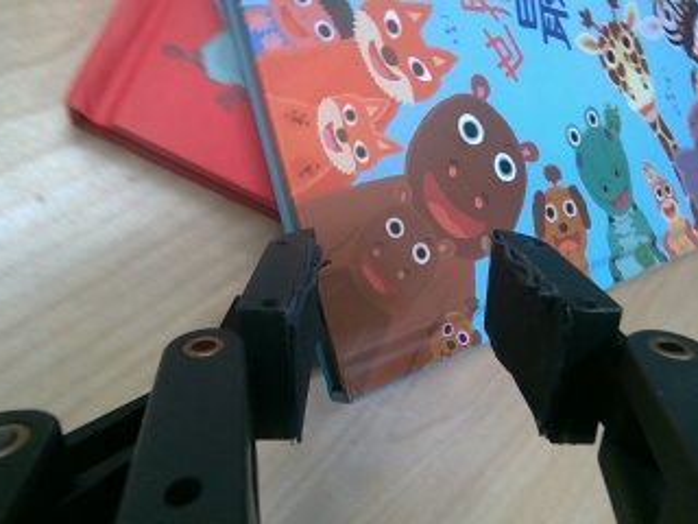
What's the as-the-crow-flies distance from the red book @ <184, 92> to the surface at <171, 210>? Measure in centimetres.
3 centimetres.
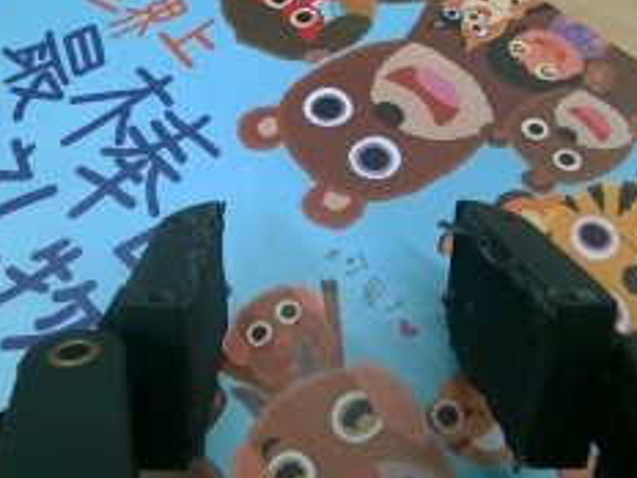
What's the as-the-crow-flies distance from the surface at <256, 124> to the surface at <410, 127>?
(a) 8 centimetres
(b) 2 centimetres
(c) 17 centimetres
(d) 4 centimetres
(d)
